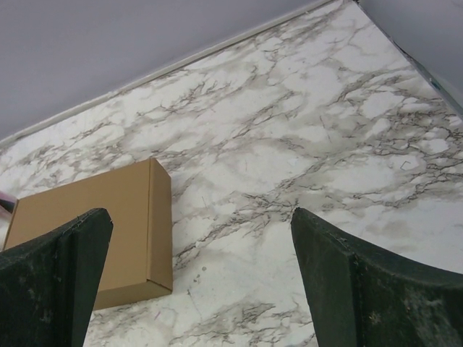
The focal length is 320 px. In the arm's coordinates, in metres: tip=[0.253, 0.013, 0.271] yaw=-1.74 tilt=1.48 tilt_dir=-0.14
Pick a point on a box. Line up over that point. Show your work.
Box: pixel (129, 189)
Where the gripper would land: (289, 315)
Offset right in the image: about -0.191 m
Offset up in the image: about 0.168 m
Image right, in the arm's axes = (cos(yaw), sin(yaw)) = (cos(-1.74), sin(-1.74)) = (-0.168, -0.986)
Image up, in the arm's axes = (-sin(yaw), cos(yaw)) = (0.986, -0.168)
Move = offset right * image right + offset up * image up = -0.191 * (-0.168, -0.986) + 0.168 * (0.986, -0.168) = (0.198, 0.160) m
Target = tip + move = (0.253, 0.013) + (0.198, 0.160) = (0.451, 0.173) m
Length of the move = sqrt(0.198^2 + 0.160^2) = 0.255 m
Lined up already (within 0.02 m)? 0.255 >= 0.02, so no
